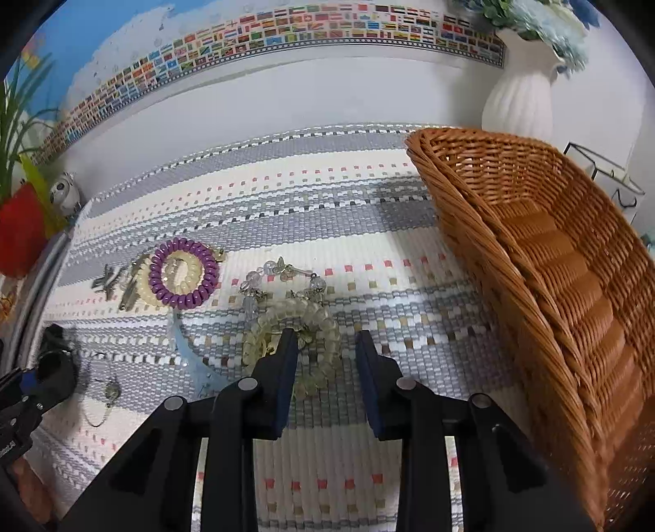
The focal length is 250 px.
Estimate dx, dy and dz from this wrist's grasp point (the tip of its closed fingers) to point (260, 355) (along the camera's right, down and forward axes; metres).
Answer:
(-0.036, 0.008, -0.003)

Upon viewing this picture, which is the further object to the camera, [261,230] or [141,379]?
[261,230]

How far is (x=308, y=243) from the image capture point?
17.9 cm

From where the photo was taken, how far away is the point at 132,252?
0.202 metres

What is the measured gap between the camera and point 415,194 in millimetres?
204

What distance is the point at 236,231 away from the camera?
0.197 m

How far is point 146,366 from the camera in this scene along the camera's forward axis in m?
0.128

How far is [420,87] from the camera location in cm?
24.3

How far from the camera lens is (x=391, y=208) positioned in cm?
19.5

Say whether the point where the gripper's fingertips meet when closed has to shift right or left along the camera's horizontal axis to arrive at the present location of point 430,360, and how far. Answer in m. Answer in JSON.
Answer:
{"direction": "right", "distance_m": 0.054}

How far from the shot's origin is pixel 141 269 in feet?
0.523

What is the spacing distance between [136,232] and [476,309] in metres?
0.319

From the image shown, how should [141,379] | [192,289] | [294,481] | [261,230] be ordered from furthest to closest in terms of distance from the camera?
1. [261,230]
2. [192,289]
3. [141,379]
4. [294,481]

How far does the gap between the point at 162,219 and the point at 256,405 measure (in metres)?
0.236

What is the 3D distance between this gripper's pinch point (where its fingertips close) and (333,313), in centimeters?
2.0

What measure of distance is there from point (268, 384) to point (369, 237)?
127 millimetres

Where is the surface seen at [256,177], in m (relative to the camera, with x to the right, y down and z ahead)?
(-0.072, -0.097, 0.237)

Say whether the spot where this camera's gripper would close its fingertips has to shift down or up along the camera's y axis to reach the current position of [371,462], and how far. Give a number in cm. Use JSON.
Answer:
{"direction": "down", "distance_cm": 5.3}

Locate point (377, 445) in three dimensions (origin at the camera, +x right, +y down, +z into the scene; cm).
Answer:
(2.4, 8.2, 9.7)

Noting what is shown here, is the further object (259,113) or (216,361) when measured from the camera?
(259,113)

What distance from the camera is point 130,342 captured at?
14.0 cm

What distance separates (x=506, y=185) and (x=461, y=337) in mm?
146

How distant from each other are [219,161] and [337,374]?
0.269 meters

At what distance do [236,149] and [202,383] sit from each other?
10.36 inches

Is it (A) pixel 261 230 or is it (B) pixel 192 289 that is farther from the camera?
(A) pixel 261 230

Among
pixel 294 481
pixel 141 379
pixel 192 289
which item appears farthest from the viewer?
pixel 192 289

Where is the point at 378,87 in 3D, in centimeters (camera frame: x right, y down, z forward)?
(6.5, -23.1, 24.8)
